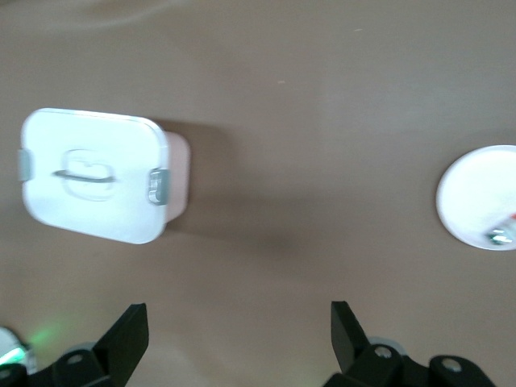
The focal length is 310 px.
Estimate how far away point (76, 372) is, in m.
0.097
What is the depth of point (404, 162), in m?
0.585
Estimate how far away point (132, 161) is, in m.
0.568
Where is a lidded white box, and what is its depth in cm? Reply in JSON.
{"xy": [89, 210], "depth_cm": 61.4}
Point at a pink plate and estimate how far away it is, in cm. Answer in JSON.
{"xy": [468, 202], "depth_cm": 56.1}
